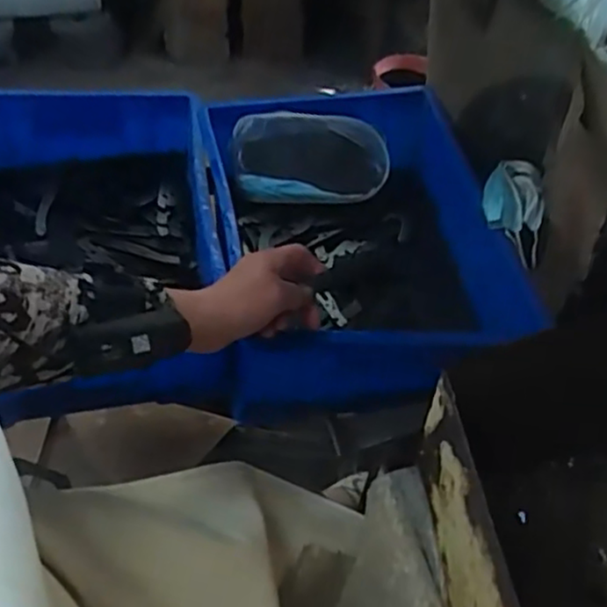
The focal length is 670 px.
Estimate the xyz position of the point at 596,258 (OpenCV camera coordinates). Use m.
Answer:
(0.245, -0.037, 0.559)

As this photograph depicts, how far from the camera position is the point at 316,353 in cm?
61.7

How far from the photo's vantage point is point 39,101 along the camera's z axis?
82.5 cm

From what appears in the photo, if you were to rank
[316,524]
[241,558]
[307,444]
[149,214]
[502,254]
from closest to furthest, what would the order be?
1. [241,558]
2. [316,524]
3. [502,254]
4. [149,214]
5. [307,444]

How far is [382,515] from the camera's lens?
1.764 ft

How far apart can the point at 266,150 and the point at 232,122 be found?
0.05 metres

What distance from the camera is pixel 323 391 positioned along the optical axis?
2.098 ft

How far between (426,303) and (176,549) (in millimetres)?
413

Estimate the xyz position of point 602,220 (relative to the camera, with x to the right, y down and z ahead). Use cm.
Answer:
(24.2, -6.8, 54.3)

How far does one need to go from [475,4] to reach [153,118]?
41.0 centimetres

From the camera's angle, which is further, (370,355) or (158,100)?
(158,100)

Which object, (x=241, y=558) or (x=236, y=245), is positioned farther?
(x=236, y=245)

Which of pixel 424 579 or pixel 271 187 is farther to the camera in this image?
pixel 271 187

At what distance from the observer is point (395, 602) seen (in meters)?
0.50

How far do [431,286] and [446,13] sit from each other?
307mm

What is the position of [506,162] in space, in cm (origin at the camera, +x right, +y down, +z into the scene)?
(21.4, -14.8, 70.7)

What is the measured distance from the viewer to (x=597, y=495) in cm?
66.2

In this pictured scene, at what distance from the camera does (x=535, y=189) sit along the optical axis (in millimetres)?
688

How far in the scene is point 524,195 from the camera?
0.70 m

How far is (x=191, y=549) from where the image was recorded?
46.4 cm

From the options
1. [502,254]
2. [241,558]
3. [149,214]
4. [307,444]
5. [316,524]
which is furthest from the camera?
[307,444]

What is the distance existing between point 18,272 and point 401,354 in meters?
0.33

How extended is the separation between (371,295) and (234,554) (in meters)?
0.38
